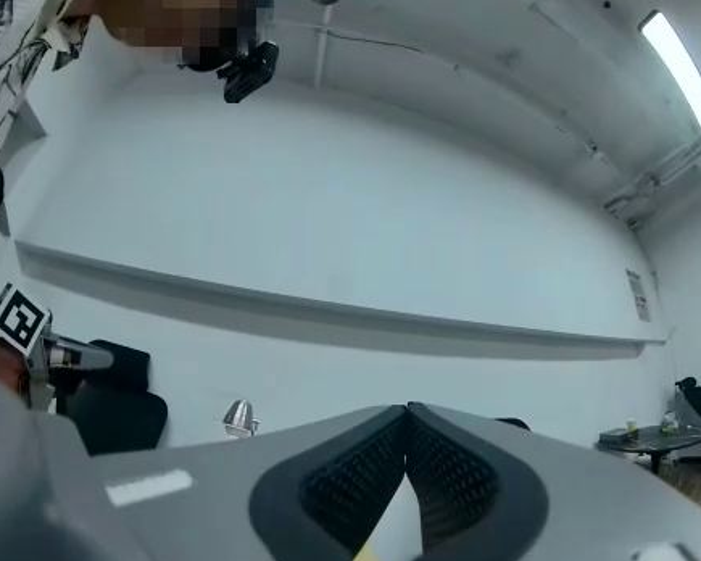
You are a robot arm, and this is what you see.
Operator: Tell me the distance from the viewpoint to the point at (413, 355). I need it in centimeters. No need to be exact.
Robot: 108 centimeters.
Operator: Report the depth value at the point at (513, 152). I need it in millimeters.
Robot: 1653 millimeters.
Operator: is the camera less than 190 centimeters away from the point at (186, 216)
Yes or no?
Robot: Yes.
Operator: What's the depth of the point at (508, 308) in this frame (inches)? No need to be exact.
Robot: 42 inches.
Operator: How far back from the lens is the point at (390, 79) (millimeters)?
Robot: 1421 millimeters.
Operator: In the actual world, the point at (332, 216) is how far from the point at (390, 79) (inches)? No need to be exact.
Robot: 47 inches.
